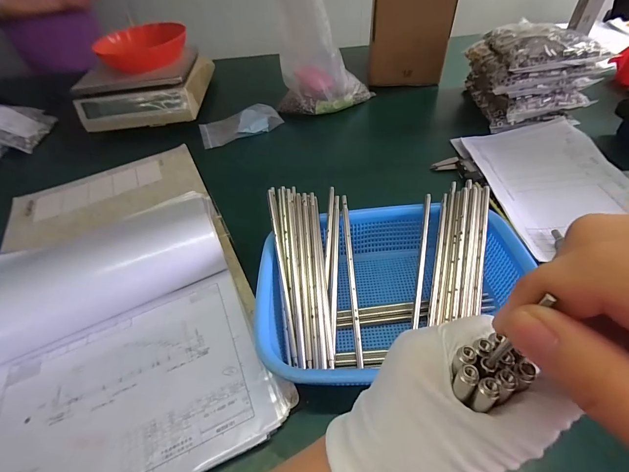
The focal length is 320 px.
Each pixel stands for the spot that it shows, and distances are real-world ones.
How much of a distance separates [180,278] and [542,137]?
64.5cm

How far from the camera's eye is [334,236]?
1.292 feet

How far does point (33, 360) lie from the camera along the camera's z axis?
0.363 metres

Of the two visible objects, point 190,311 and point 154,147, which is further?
point 154,147

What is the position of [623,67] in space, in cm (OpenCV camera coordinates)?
(64.9, -35.4, 66.5)

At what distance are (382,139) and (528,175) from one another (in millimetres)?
332

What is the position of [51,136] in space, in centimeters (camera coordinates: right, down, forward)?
(-65.0, -24.5, 78.1)

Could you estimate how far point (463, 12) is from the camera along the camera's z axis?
5.711ft

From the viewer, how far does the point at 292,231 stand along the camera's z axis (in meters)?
0.387

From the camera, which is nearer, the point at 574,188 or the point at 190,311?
the point at 190,311

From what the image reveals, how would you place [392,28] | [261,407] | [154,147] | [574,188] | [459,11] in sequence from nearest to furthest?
1. [261,407]
2. [574,188]
3. [392,28]
4. [154,147]
5. [459,11]

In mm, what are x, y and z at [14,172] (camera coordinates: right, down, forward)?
(-675, -143, 711)

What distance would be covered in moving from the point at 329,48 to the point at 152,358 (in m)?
0.620

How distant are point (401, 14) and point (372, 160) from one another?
1.001ft

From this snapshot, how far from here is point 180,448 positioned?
0.297 meters

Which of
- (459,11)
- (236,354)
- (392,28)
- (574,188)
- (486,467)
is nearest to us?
(486,467)

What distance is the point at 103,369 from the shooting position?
1.180ft

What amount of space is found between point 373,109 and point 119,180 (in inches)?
22.60

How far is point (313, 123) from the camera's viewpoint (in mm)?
731

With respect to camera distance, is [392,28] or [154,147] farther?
[154,147]

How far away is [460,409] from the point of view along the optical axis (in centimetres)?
13.4

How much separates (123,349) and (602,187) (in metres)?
0.698

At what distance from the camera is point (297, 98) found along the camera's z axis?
2.346 feet
